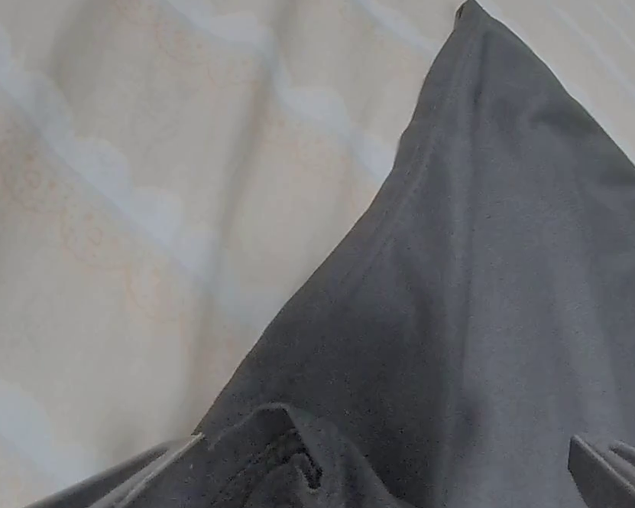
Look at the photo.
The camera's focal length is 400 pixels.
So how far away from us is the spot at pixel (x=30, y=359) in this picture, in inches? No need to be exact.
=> That's 4 inches.
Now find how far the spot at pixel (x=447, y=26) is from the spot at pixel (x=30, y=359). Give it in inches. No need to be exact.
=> Somewhere around 9 inches.
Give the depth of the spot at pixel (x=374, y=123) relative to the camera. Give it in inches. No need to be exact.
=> That's 6 inches.
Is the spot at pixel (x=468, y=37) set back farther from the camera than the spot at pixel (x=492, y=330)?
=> Yes
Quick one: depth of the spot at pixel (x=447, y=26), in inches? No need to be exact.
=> Depth: 8 inches.
